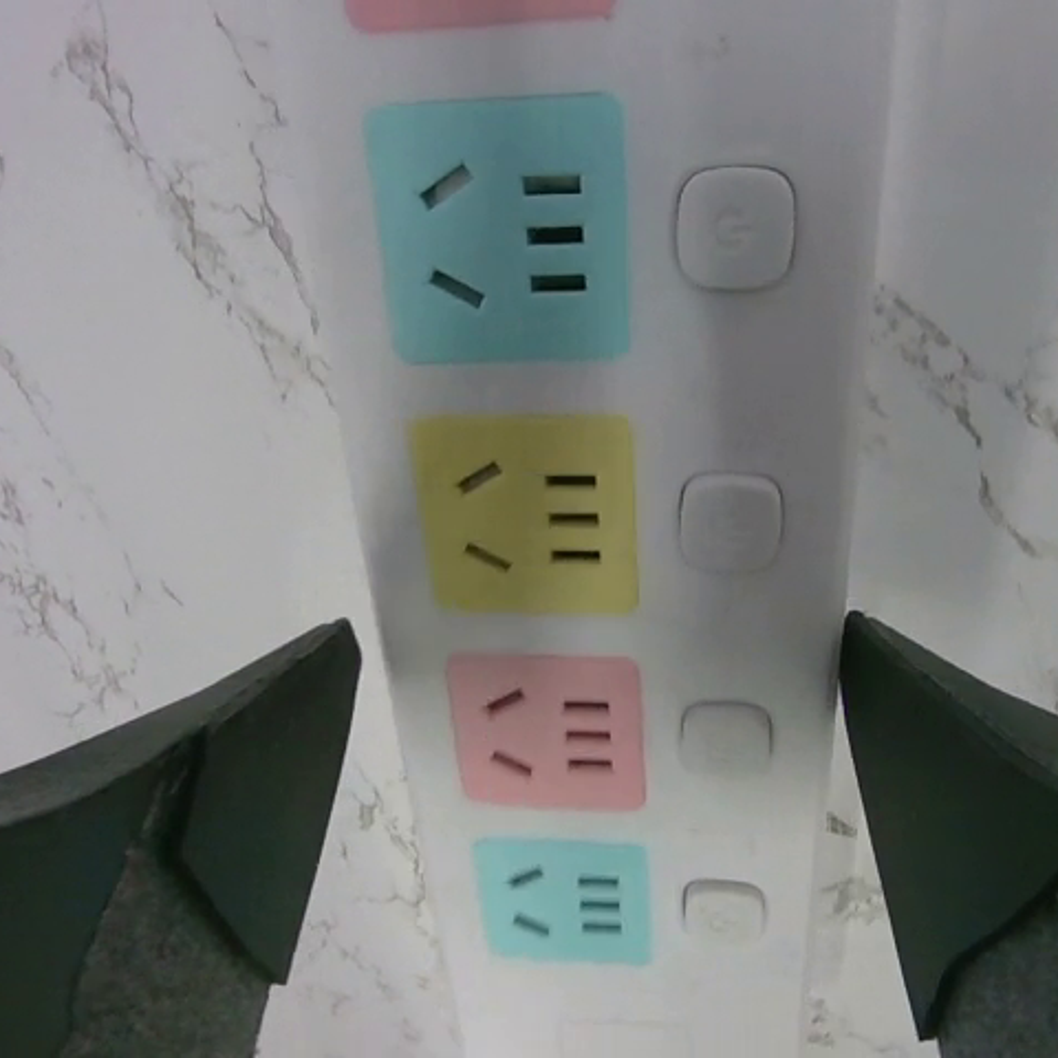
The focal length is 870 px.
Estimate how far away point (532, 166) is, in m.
0.107
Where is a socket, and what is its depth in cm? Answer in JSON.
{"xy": [497, 192], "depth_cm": 10.9}
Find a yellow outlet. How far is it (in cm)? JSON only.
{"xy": [527, 494], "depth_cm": 12.6}
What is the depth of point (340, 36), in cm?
10.3
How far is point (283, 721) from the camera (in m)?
0.114
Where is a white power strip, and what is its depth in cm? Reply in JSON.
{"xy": [596, 243], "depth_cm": 11.0}
